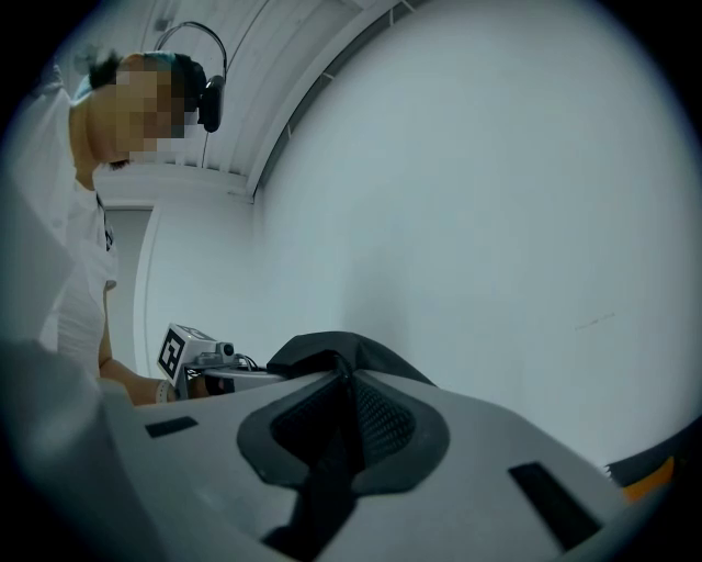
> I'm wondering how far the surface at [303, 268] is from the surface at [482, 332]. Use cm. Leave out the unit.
74.9
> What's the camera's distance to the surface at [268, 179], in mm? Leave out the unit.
1333
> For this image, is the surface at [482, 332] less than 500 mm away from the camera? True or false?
True.
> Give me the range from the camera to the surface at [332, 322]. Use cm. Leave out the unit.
62.8
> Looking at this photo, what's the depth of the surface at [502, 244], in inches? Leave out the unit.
10.0
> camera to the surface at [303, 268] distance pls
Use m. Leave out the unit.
0.804
